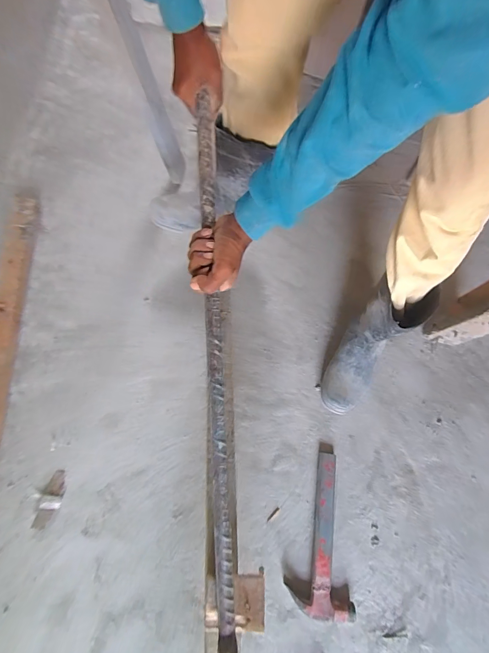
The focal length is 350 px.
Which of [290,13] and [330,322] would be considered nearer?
[290,13]

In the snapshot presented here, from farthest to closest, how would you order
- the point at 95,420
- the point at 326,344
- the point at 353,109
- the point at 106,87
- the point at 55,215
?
the point at 106,87
the point at 55,215
the point at 326,344
the point at 95,420
the point at 353,109

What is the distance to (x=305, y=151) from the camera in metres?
0.362

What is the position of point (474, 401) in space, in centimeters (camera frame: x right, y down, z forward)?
(52.1, 16.9, 78.2)

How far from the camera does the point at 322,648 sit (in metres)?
0.592

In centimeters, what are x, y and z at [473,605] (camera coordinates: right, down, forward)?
(41.9, 51.0, 62.6)

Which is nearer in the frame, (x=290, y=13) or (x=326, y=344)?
(x=290, y=13)

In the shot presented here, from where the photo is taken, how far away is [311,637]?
59.6 cm

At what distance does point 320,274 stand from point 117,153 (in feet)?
2.290

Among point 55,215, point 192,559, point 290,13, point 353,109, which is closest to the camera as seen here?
point 353,109

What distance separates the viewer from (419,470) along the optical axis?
0.718 meters

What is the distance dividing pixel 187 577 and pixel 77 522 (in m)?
0.229

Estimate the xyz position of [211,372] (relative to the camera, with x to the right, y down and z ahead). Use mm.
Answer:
(-42, 59, 442)

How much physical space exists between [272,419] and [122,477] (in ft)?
1.067

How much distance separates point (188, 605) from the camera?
607mm

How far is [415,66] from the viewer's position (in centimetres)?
27.2

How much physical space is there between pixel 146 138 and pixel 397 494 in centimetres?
112.4

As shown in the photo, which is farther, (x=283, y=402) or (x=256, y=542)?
(x=283, y=402)

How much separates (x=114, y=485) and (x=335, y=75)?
73.5cm

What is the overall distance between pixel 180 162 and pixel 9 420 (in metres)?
0.756

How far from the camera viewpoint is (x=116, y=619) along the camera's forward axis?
0.591 meters

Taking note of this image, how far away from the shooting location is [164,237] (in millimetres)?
888

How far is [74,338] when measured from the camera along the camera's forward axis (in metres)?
0.794
